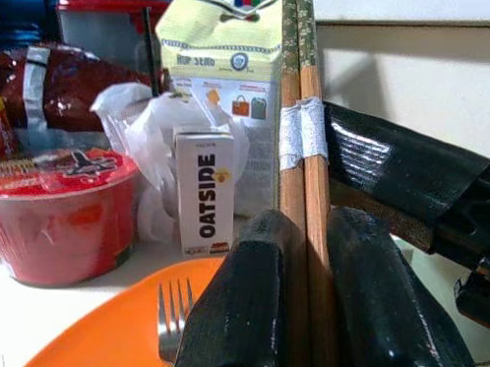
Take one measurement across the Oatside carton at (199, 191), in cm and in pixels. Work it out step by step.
Actual size ≈ 4.7 cm
Edges: (177, 192), (234, 190)
Size in pixels = √((234 − 177)² + (192 − 190)²) = 57 px
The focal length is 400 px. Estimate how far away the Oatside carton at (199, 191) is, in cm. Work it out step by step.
Depth = focal length × actual size ÷ size in pixels = 400 × 4.7 ÷ 57 = 33.0 cm
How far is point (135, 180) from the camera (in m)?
0.328
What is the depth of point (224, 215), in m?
0.351
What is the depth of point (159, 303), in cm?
26.9
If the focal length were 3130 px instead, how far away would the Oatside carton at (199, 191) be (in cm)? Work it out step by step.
Depth = focal length × actual size ÷ size in pixels = 3130 × 4.7 ÷ 57 = 258.1 cm
